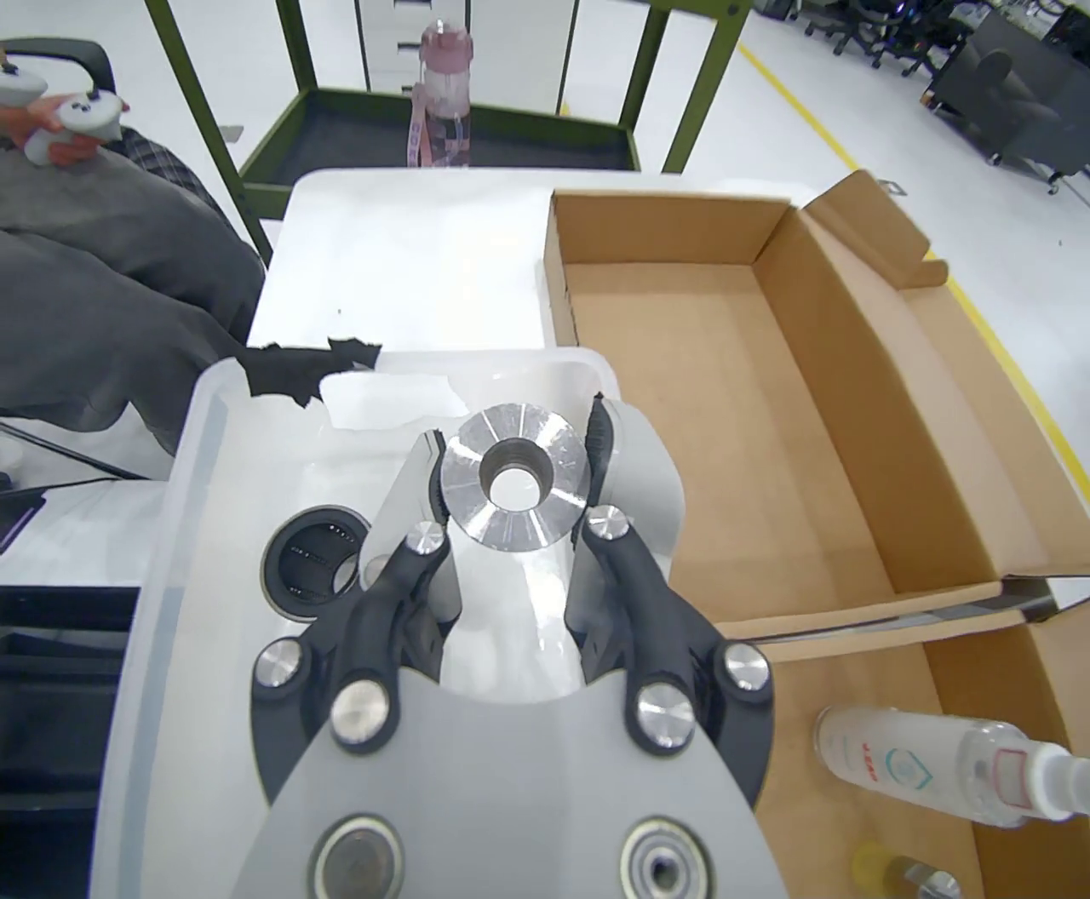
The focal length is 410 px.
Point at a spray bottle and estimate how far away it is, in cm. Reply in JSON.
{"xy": [930, 766], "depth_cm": 14.5}
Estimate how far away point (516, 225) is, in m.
0.396
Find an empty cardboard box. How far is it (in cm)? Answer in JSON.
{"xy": [722, 411], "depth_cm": 30.7}
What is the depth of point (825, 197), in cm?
32.6
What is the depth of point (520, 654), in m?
0.229
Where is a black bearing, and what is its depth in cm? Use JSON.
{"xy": [312, 555], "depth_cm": 19.3}
